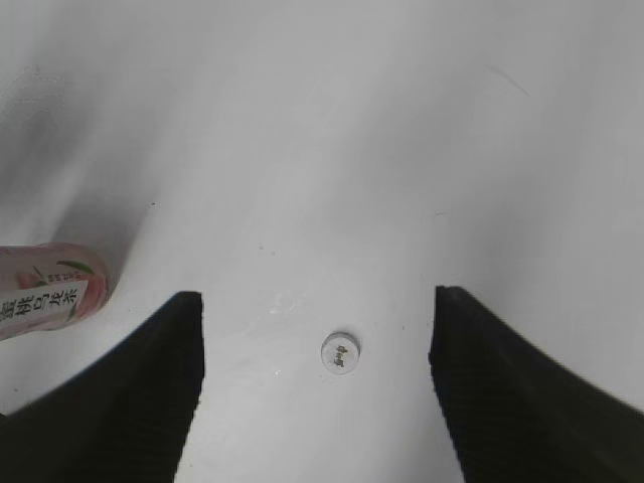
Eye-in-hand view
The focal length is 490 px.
whats the distance to the bottle label from the gripper fingers
I need it in centimetres. About 24.9 centimeters.
